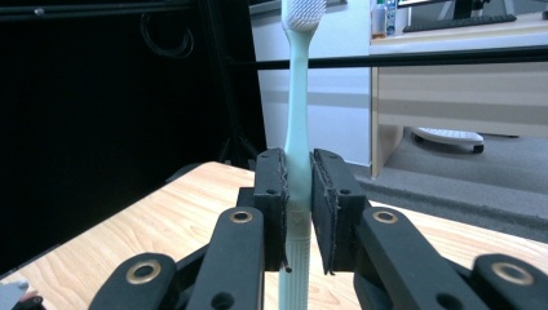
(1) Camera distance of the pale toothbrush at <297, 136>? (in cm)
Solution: 9.7 cm
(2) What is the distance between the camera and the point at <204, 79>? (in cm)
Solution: 162.5 cm
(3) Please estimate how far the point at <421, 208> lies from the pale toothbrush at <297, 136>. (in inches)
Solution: 57.7 in
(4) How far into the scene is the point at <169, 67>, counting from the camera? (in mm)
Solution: 1450 mm
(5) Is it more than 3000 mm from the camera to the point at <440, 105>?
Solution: nope
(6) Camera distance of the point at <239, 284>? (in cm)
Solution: 5.0 cm
